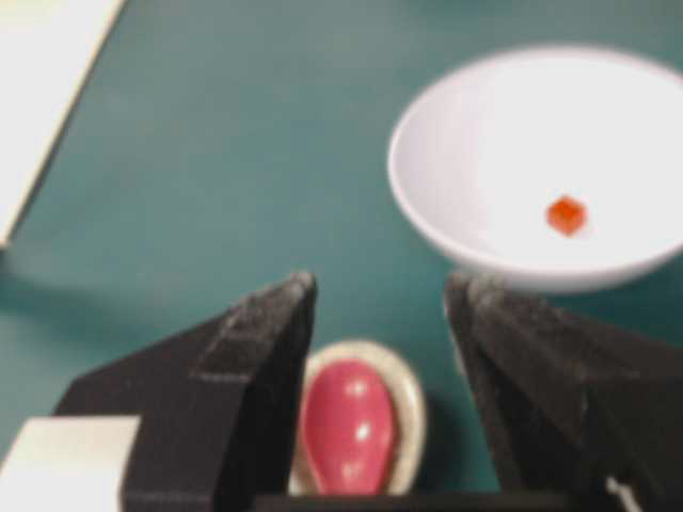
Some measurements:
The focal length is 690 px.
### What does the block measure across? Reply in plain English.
About 0.7 inches across.

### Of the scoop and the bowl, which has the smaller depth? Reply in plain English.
The scoop is the nearer one.

